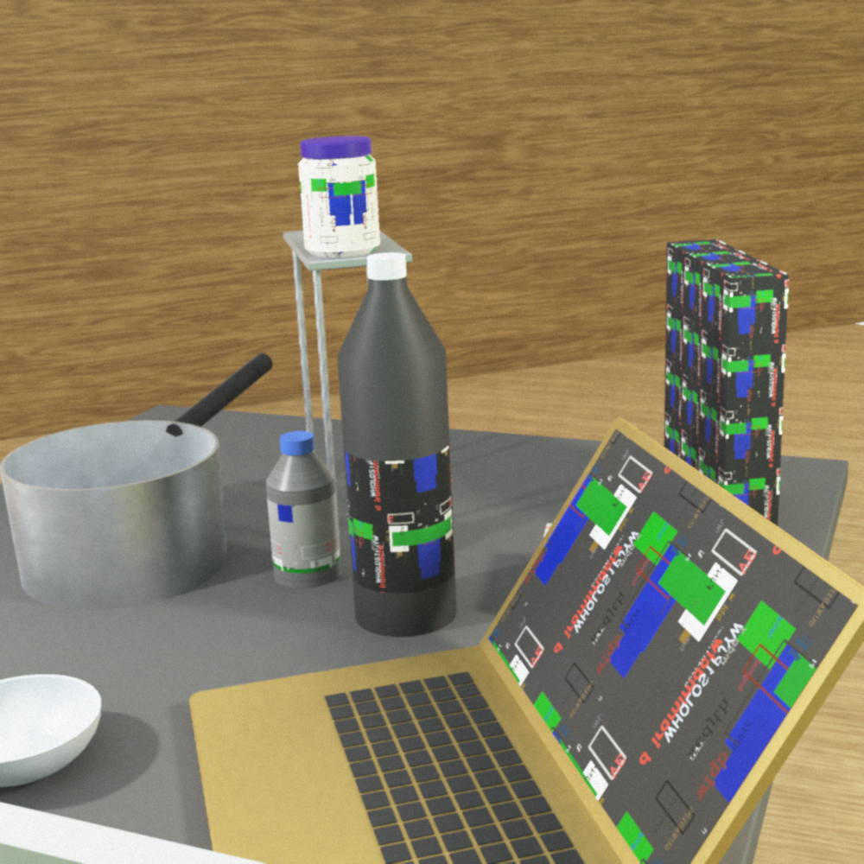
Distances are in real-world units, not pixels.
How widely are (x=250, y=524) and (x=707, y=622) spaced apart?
640 millimetres

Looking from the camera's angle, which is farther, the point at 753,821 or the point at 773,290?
the point at 773,290

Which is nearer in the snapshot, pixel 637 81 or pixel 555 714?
pixel 555 714

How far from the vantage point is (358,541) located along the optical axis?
1.04 m

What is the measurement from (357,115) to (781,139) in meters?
1.69

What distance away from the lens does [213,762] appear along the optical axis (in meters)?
0.86

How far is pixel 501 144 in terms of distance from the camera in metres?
4.46

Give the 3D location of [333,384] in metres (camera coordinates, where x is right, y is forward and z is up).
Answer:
(-0.351, 4.498, 0.168)

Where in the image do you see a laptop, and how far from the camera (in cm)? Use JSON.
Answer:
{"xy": [559, 698], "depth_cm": 86.9}

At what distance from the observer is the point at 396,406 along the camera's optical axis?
38.76 inches

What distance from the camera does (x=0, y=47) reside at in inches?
151.09

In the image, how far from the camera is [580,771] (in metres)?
0.81

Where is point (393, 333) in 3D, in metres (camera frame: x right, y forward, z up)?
(-0.030, 0.979, 0.077)

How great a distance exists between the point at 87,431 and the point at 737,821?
805 mm

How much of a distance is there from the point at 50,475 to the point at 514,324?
3.52m

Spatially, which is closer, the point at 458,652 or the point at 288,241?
the point at 458,652

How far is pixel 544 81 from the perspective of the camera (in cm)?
444.3

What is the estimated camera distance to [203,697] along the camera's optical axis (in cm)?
94.1

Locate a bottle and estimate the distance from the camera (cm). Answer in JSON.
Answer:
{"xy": [302, 516], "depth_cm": 112.5}
